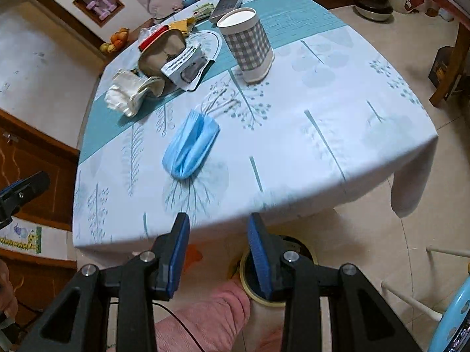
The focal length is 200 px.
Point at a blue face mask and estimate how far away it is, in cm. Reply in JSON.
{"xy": [191, 144], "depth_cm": 24.4}
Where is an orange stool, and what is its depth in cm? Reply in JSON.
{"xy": [194, 255], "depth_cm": 85.8}
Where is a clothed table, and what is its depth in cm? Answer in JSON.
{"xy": [332, 123], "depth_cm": 19.0}
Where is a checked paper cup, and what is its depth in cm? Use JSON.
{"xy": [248, 44], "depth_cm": 21.1}
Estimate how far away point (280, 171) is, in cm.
20.2
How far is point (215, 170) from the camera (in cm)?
23.8
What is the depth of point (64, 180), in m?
1.736
